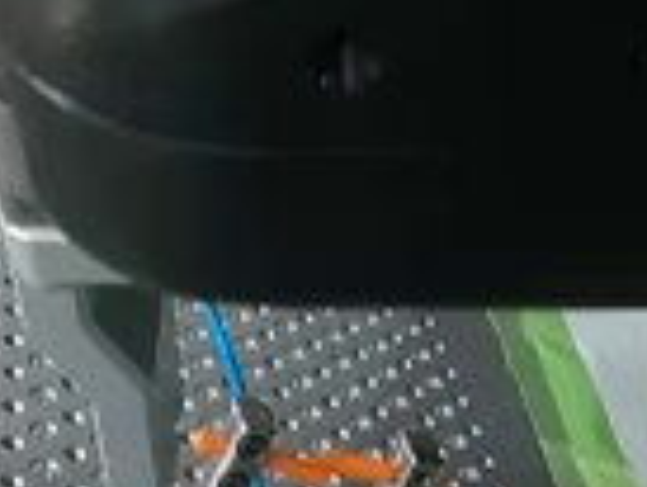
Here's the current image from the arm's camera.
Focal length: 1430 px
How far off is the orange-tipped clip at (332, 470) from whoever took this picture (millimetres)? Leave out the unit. 207
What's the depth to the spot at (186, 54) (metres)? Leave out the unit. 0.08
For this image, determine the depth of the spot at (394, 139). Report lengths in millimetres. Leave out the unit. 85
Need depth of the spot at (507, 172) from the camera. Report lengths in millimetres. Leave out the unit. 87
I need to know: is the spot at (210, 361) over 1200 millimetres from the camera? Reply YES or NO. NO
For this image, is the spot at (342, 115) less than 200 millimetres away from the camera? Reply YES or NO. YES
